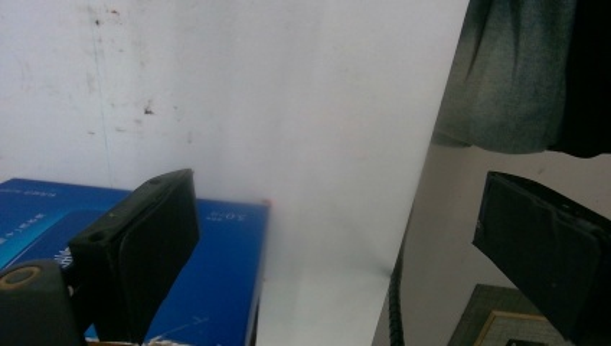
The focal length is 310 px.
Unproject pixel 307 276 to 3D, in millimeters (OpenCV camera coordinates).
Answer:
(2, 113, 345)

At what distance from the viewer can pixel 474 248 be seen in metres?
1.128

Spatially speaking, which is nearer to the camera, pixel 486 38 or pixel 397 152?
pixel 397 152

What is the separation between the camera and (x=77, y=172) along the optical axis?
0.294 m

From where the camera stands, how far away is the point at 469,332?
4.193ft

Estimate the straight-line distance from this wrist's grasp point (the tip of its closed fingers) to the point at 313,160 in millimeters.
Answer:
183

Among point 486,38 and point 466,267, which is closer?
point 486,38

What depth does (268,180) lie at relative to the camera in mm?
302

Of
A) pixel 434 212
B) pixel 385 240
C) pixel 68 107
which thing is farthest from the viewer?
pixel 434 212

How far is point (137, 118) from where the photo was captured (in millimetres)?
277

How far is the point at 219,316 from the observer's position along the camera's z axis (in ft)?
0.622

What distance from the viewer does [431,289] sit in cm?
118.5

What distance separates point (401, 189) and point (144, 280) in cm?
26.9

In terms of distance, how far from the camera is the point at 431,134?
0.953 ft

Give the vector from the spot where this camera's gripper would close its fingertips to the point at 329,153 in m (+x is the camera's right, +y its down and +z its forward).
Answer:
(0.012, -0.026, 0.180)

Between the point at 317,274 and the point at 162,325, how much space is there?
191mm

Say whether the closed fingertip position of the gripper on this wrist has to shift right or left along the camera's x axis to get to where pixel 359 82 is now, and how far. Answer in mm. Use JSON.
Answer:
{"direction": "right", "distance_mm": 37}

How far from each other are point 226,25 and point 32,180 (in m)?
0.237

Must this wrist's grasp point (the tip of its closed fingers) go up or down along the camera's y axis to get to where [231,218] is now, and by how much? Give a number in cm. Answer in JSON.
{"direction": "down", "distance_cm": 3.3}

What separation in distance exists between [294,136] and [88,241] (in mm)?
232

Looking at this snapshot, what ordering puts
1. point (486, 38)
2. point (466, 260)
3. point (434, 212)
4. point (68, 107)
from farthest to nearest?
point (466, 260), point (434, 212), point (486, 38), point (68, 107)

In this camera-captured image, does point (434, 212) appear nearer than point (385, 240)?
No

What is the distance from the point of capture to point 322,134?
0.286 meters

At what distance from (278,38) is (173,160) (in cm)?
14.6

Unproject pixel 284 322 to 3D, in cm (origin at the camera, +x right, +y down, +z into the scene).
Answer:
(-2.5, 17.7, 37.0)

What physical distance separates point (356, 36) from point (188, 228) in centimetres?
22.2

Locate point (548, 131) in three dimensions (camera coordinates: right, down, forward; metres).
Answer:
(0.313, -0.054, 0.400)
